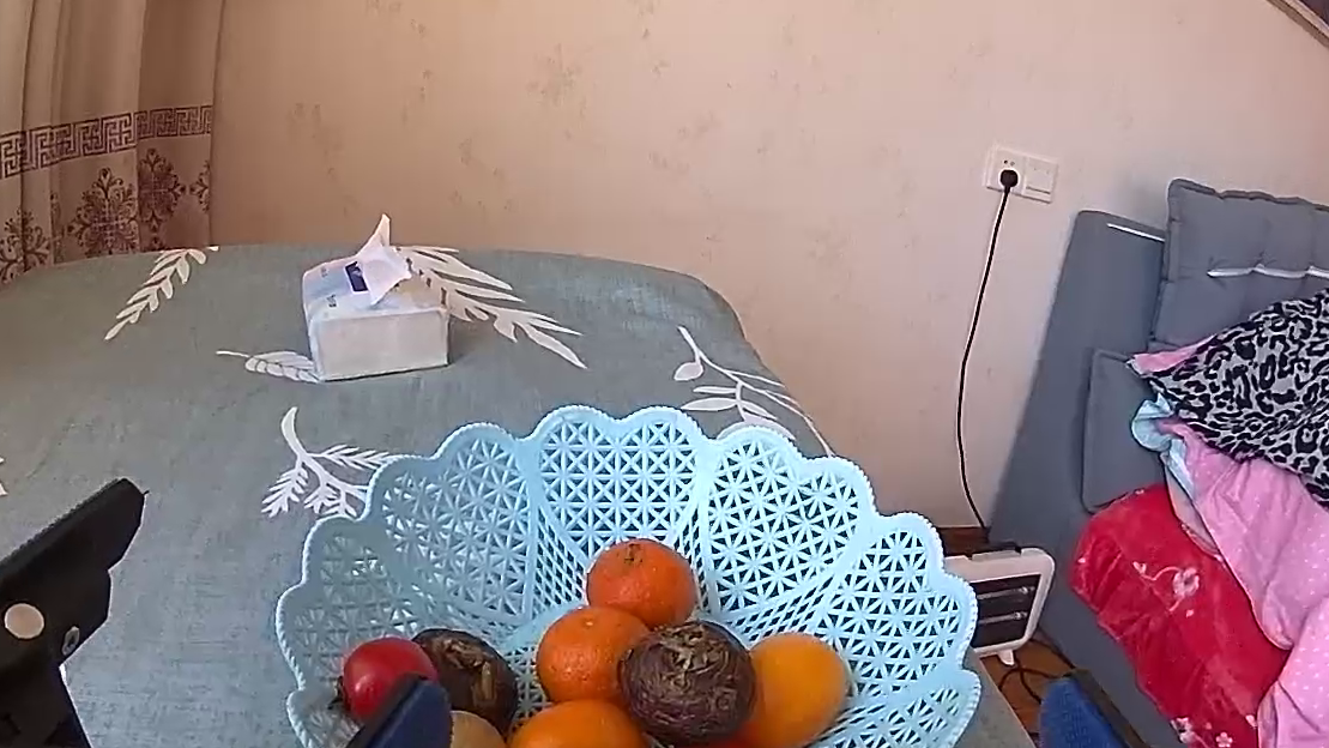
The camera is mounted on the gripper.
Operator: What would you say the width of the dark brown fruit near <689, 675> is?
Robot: 36 millimetres
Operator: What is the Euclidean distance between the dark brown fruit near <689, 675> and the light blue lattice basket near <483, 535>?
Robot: 124 millimetres
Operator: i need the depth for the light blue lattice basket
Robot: 279 millimetres
